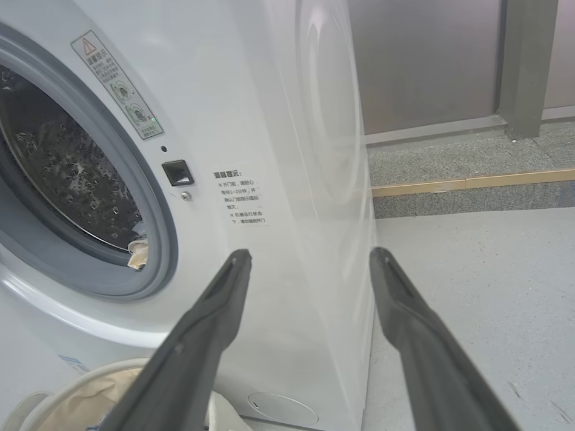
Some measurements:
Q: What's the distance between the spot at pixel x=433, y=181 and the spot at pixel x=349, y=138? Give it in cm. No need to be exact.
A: It's about 51 cm.
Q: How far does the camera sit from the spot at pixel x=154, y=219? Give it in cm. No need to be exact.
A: 31 cm, roughly.
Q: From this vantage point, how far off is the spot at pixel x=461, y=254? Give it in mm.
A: 731 mm.
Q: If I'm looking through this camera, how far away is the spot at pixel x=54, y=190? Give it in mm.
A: Maybe 497 mm.
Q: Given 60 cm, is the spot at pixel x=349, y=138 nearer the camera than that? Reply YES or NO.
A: YES
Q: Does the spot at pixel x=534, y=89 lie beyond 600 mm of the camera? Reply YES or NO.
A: YES
